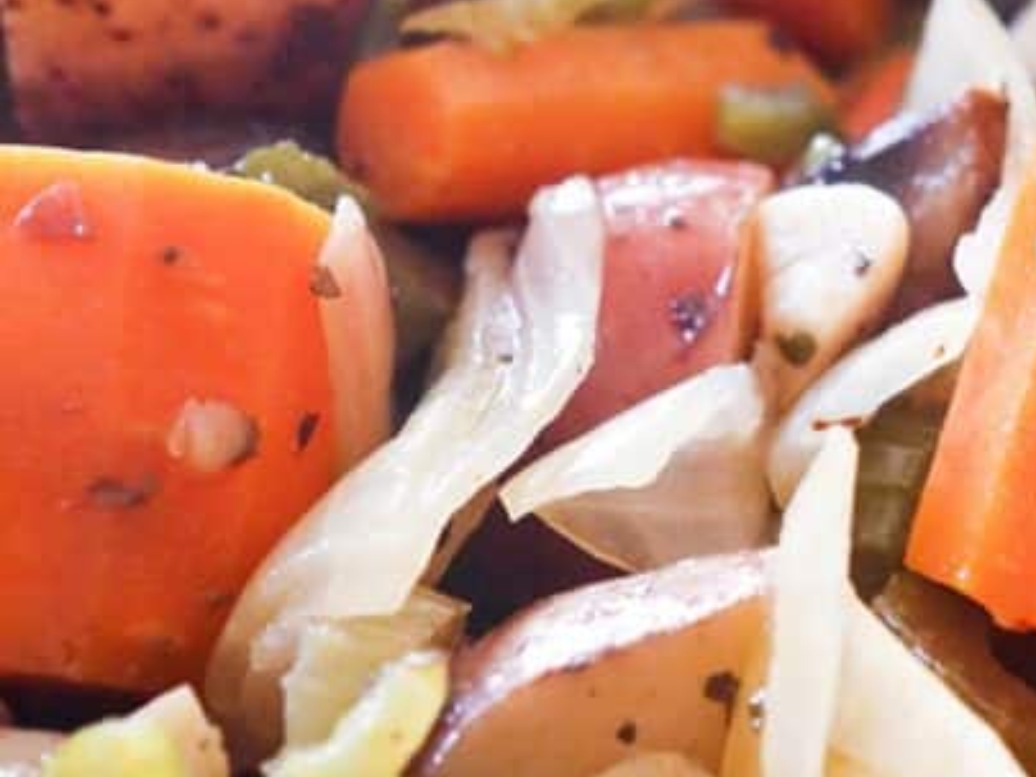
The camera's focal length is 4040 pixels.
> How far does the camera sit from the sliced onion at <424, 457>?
Approx. 28cm.
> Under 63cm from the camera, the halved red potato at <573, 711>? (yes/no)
Yes.
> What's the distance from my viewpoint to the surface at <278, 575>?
Approx. 27cm.
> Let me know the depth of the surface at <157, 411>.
Approx. 27cm.
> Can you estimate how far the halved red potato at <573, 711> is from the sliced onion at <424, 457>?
Approx. 3cm.
